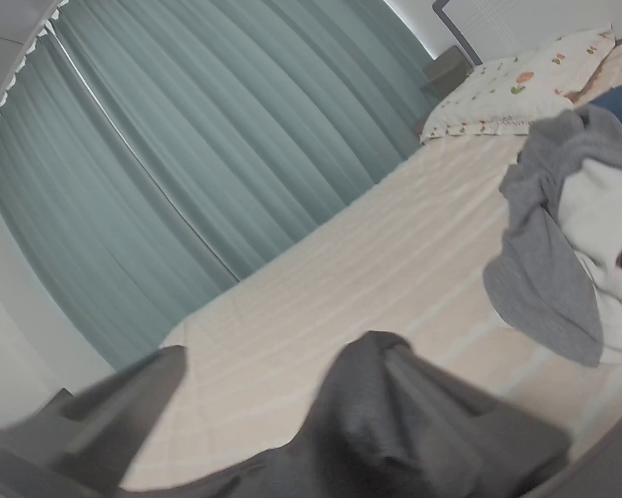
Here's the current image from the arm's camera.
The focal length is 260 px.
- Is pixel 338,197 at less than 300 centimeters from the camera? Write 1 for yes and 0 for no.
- 1
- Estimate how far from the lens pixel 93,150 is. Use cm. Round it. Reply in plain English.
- Pixel 93,150 is at a depth of 126 centimeters.
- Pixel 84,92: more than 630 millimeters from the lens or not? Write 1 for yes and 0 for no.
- 1
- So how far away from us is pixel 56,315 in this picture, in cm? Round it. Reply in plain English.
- From where the picture was taken, pixel 56,315 is about 161 centimeters away.
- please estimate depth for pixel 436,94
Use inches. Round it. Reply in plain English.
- Pixel 436,94 sits 50 inches from the camera.
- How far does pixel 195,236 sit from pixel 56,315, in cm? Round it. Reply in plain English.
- As the crow flies, pixel 56,315 to pixel 195,236 is 164 centimeters.
